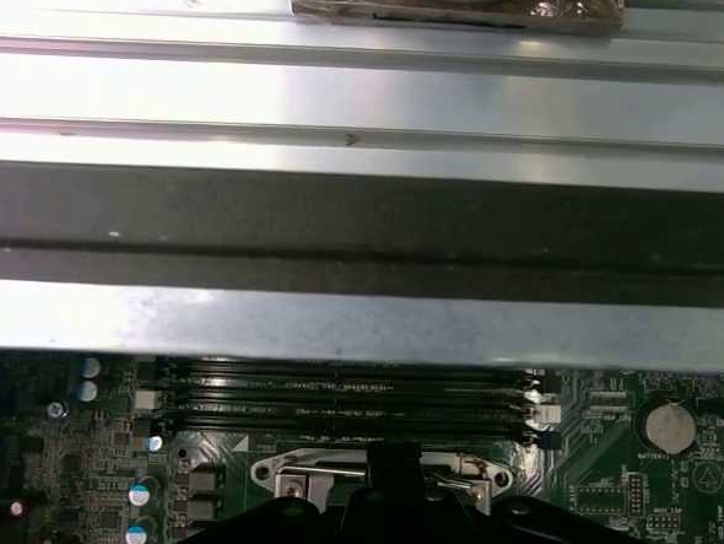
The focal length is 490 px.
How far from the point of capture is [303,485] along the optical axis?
7.22 inches

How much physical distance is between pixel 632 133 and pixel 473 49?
0.09 meters

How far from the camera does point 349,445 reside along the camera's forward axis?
7.50 inches

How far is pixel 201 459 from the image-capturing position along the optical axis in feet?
0.62

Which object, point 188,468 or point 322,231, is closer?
point 322,231

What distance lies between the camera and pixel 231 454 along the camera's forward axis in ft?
0.62

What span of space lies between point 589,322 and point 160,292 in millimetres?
43

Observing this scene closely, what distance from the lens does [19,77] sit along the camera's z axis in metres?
0.23

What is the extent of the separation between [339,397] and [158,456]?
7.4cm

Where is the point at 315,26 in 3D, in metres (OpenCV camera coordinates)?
(-0.022, -0.119, 0.237)

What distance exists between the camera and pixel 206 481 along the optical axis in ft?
0.60

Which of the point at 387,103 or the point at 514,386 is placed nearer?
the point at 514,386

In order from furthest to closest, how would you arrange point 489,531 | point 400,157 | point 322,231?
point 400,157
point 489,531
point 322,231

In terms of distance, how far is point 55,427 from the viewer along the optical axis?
0.619ft

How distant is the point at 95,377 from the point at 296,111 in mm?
146

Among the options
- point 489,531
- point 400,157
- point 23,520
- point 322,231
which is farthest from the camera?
point 400,157

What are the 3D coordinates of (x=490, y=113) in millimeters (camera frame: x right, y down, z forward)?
(62, -77, 237)

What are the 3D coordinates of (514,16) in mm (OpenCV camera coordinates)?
(73, -122, 231)

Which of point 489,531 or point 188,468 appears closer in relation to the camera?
point 489,531

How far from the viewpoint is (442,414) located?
0.19m

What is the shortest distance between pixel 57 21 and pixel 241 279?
25.7cm

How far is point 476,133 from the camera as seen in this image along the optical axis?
236 mm

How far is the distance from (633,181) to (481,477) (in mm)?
158
